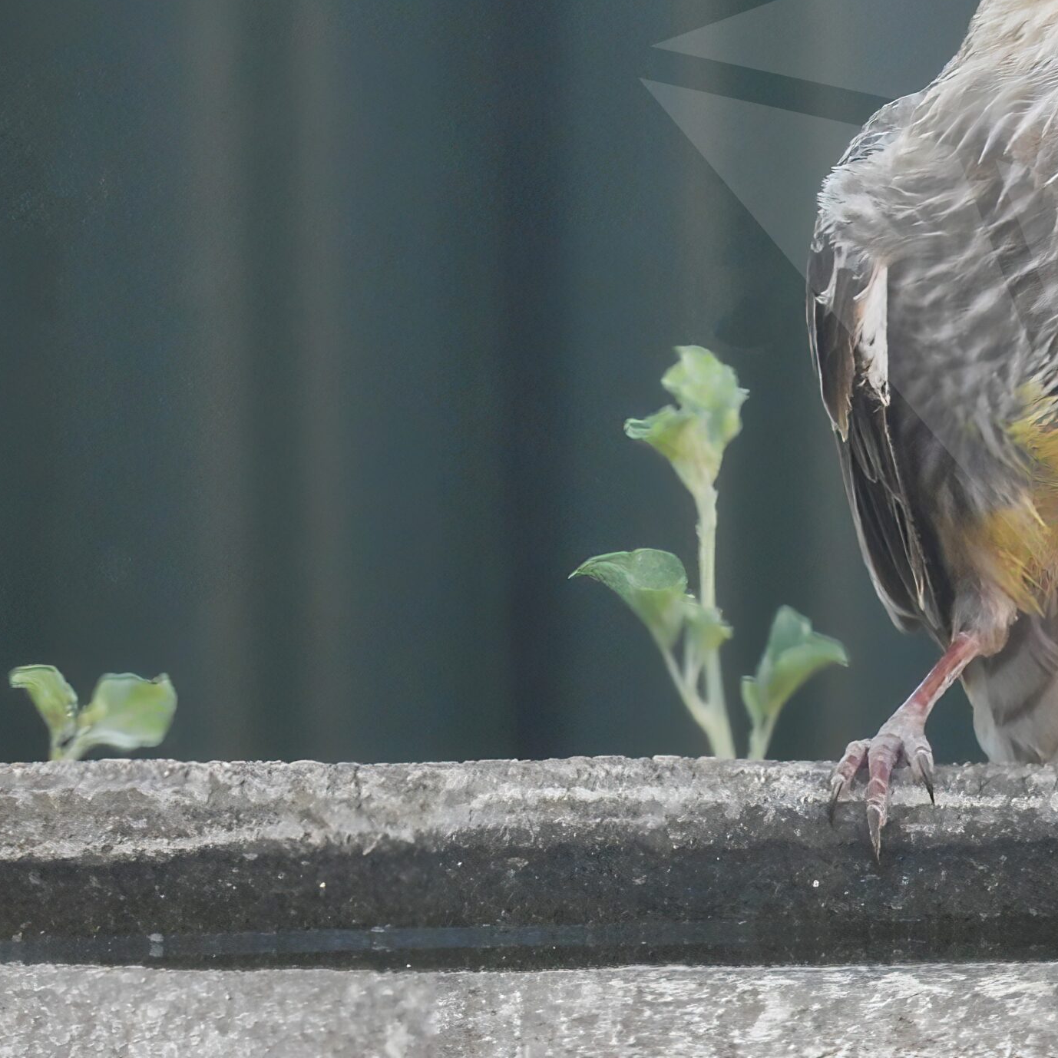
the green seedling at pixel 667,575 est. width: 36 mm.
measured depth of the green seedling at pixel 667,575: 445 mm.
the green seedling at pixel 667,575 real-world length: 64 mm.
